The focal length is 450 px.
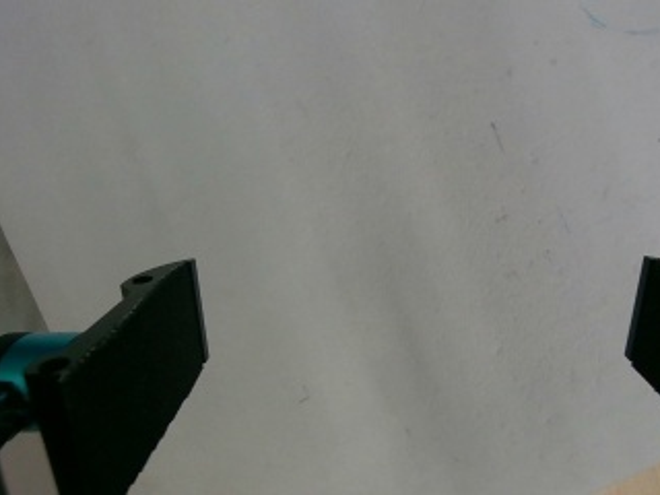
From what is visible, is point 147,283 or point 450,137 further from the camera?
point 450,137

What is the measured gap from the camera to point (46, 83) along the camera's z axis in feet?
0.75

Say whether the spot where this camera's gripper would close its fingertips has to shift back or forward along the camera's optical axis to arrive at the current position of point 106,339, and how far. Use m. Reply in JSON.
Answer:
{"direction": "back", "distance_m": 0.042}

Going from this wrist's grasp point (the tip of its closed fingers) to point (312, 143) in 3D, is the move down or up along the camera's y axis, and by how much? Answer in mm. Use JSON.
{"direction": "up", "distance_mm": 59}

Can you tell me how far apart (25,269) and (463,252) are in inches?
8.46

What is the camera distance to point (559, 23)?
206mm

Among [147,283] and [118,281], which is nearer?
[147,283]

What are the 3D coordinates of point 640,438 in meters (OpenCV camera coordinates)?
(0.155, 0.095, 0.210)

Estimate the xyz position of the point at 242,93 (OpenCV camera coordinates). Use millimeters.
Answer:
(-42, -74, 220)

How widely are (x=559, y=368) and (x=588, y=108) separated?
0.419ft

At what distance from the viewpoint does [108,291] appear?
229mm

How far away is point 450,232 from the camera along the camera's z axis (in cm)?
21.4

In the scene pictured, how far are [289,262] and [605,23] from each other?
0.19 m

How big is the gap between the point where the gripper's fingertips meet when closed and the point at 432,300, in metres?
0.11

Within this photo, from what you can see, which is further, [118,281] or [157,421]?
[118,281]

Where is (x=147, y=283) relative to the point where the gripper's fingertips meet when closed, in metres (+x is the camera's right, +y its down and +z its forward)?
(-0.052, -0.002, -0.025)

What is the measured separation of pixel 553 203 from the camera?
0.687 feet

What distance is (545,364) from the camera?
0.21 m

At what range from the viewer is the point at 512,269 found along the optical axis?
0.695 feet

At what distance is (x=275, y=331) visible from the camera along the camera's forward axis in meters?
0.22

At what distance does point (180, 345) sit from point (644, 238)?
0.22m

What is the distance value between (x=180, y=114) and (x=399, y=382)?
169mm

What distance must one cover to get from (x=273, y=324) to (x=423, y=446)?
0.315ft

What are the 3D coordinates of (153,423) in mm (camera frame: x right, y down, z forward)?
(-31, 31, 81)

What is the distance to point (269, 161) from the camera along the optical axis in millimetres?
220
